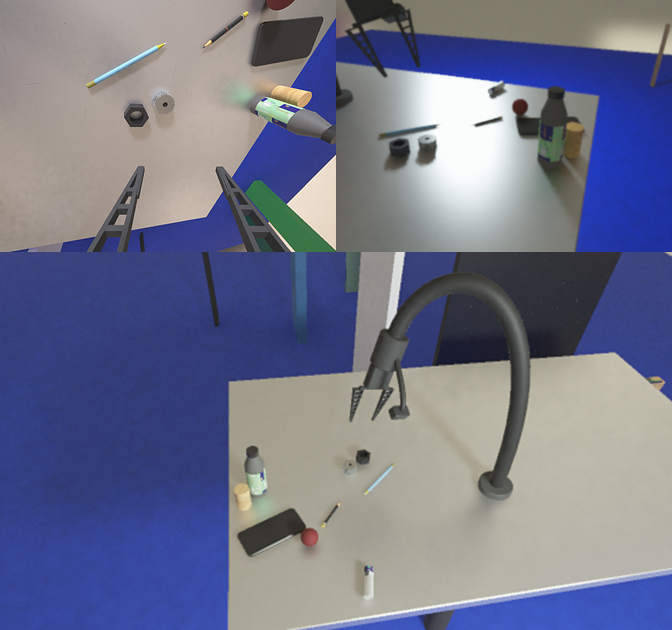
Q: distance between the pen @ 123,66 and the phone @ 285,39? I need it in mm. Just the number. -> 318
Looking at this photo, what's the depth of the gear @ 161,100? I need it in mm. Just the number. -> 236
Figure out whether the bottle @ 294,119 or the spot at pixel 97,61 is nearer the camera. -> spot at pixel 97,61
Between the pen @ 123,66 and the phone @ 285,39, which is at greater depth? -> phone
